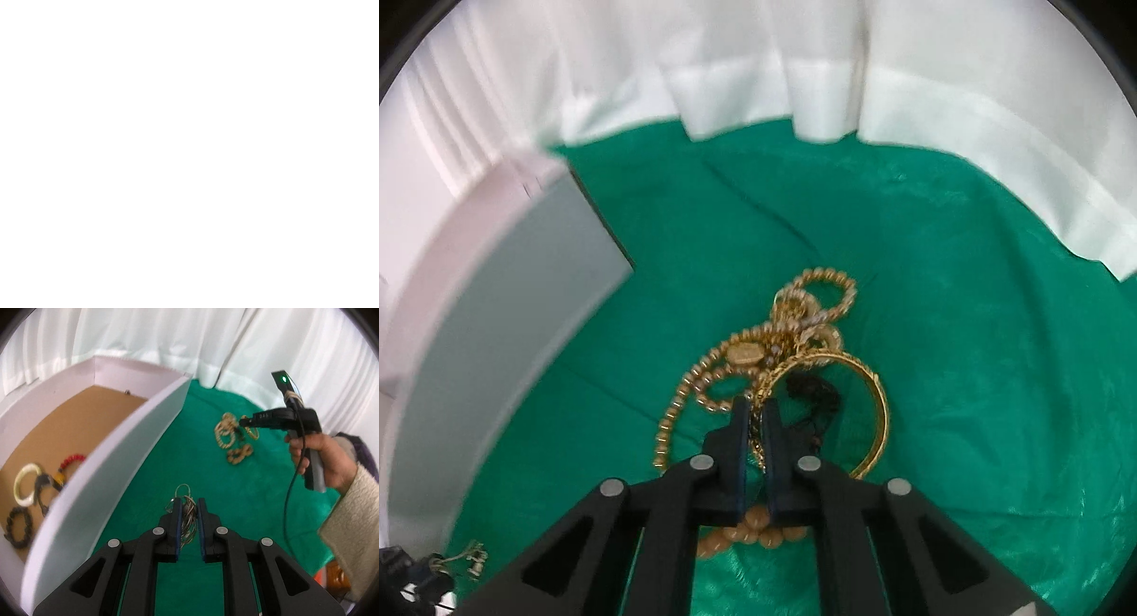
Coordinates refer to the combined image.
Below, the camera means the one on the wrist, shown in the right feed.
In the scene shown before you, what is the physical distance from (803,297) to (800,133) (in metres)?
0.209

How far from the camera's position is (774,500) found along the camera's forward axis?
0.068m

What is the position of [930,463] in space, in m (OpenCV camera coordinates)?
(0.089, 0.069, 0.116)

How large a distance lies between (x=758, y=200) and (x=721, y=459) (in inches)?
7.64

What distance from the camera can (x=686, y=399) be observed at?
153 mm

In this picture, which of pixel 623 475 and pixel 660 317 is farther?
pixel 660 317

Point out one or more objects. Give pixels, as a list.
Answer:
- gold chain (758, 426)

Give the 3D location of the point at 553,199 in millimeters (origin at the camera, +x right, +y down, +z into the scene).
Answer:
(-109, -69, 120)

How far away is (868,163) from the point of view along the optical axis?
224 mm

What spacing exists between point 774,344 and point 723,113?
28.3 cm

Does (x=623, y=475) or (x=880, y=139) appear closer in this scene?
(x=623, y=475)

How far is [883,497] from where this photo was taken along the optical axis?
2.47 inches

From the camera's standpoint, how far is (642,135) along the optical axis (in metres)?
0.321

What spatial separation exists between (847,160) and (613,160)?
0.286 metres

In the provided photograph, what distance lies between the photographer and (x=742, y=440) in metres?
0.091

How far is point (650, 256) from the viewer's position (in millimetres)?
206

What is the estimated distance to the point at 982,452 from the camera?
4.35 inches

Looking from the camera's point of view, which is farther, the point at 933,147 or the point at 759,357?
the point at 933,147
